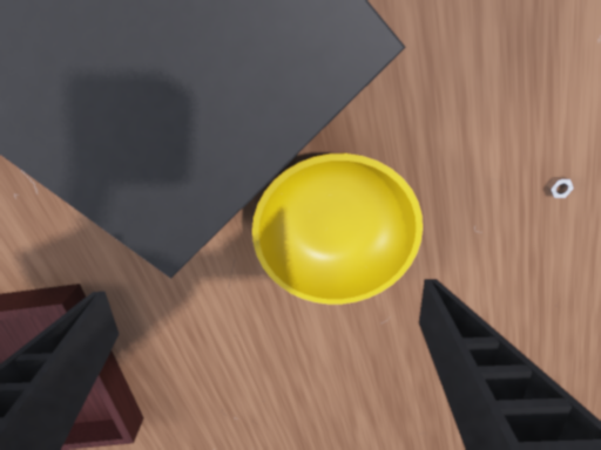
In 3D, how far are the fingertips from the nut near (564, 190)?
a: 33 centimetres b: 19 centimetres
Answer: b
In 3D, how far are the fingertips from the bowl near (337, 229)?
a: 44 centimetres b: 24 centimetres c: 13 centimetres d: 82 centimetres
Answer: c
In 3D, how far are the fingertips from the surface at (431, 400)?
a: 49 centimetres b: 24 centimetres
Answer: b
